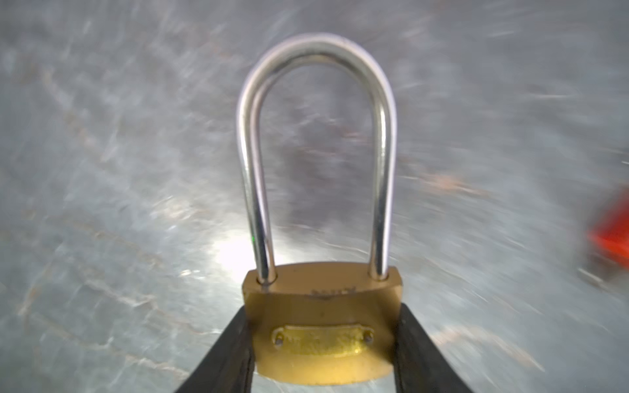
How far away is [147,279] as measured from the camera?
0.447ft

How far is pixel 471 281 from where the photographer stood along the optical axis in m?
0.162

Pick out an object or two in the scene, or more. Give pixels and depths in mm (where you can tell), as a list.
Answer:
- steel shackle (254, 169)
- brass padlock (323, 340): 82 mm

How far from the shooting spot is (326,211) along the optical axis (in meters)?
0.139

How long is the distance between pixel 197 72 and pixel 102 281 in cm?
13.0

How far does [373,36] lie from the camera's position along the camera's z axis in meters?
0.122

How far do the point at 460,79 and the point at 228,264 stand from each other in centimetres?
17.7

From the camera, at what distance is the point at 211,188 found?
129 mm

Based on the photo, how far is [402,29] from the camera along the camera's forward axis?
0.123m

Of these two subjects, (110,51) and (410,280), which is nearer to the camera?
(110,51)

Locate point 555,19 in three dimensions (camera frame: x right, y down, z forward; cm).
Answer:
(14.0, -9.6, 13.0)

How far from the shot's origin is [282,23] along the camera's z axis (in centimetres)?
11.6

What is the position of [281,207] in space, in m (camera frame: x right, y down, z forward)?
(-0.022, 0.008, 0.135)

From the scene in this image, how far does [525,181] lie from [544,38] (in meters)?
0.081

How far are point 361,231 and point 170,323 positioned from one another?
0.137 meters

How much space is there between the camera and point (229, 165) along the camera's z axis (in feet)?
0.417

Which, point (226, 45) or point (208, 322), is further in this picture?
point (208, 322)

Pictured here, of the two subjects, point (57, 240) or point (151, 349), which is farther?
point (151, 349)
